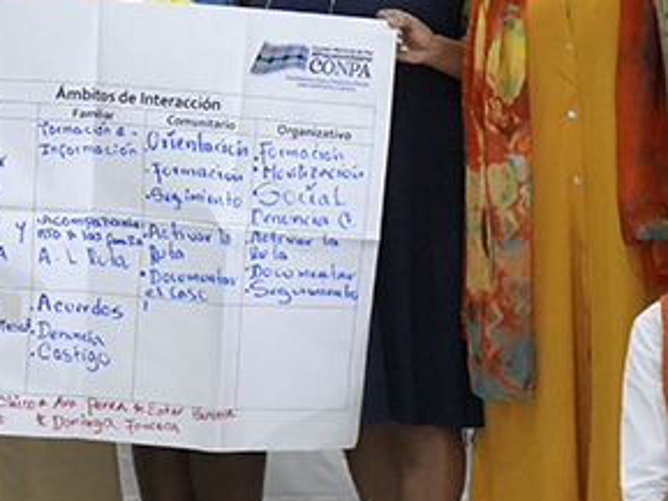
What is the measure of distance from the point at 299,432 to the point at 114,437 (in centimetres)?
33

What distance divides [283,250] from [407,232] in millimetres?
223

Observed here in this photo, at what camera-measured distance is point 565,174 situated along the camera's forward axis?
3248 millimetres

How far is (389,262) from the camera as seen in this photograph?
136 inches

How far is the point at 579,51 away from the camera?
323 centimetres

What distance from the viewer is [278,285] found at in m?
3.40

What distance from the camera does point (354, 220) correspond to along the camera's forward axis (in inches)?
133

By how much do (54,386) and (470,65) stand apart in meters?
0.91

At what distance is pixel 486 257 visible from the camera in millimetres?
3312

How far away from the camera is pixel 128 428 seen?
3.43 metres

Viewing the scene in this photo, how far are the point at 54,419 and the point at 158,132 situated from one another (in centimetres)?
53

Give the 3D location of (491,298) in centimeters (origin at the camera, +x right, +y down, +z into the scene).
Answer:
(26, 8, 330)

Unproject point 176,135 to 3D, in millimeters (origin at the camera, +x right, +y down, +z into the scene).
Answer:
(-272, -200, 3380)

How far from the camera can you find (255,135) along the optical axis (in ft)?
11.1

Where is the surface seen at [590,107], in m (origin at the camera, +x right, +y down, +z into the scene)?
(0.42, -0.24, 3.23)

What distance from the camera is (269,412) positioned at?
3.40 metres

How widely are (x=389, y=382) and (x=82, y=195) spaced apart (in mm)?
629

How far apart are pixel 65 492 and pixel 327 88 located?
1394mm
